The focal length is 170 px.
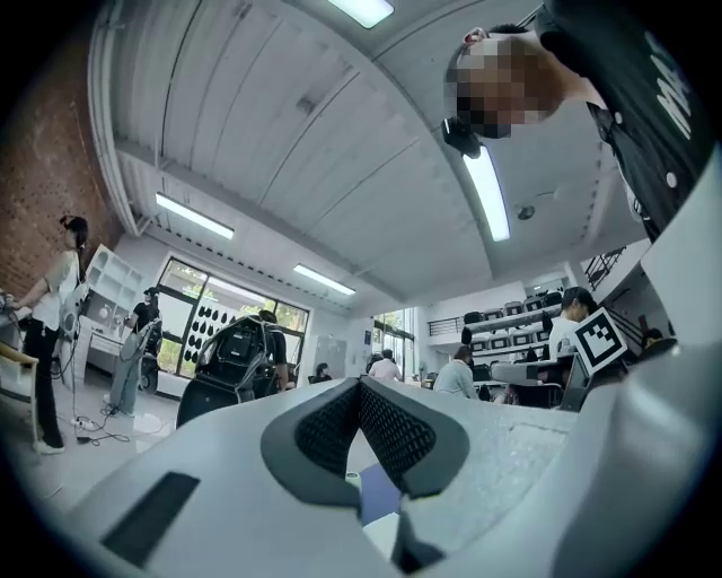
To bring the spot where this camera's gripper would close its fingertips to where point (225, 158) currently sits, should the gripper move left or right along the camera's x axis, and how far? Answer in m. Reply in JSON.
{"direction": "left", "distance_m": 1.509}

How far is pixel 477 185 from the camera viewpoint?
114.3 cm

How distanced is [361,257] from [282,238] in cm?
126.6

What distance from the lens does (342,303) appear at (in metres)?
4.756

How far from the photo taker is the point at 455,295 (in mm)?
3195

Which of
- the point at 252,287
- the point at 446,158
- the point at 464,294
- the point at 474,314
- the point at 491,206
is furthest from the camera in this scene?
the point at 252,287

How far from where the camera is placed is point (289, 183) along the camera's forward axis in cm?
163.4

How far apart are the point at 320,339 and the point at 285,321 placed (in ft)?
3.489

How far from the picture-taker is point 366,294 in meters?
4.081

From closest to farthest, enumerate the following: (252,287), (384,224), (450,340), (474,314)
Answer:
1. (384,224)
2. (474,314)
3. (252,287)
4. (450,340)

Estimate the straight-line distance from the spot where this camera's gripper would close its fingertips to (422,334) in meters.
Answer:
6.849

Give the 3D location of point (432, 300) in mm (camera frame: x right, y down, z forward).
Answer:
(1536, 212, 3525)

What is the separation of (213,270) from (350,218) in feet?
10.390

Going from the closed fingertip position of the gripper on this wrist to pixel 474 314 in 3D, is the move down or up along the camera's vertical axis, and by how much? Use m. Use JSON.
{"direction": "down", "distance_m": 0.328}

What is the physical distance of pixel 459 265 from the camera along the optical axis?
2.668 metres

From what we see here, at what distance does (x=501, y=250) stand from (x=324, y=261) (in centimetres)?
279.9

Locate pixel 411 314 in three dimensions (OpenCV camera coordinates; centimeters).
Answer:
(193.0, 91.1, 645.6)

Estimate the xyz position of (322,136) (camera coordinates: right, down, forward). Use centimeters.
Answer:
(-35.1, -137.9, 118.2)

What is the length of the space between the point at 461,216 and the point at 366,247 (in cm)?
139.4

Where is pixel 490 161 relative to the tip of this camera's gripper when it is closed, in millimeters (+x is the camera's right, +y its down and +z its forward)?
(971, -1040, 816)

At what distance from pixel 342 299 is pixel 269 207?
9.924ft

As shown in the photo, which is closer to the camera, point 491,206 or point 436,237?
point 491,206

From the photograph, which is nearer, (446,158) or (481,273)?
(446,158)

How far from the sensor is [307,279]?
3658 mm

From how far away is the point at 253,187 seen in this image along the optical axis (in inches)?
65.65

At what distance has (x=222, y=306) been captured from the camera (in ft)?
10.209

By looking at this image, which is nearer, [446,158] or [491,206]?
[446,158]
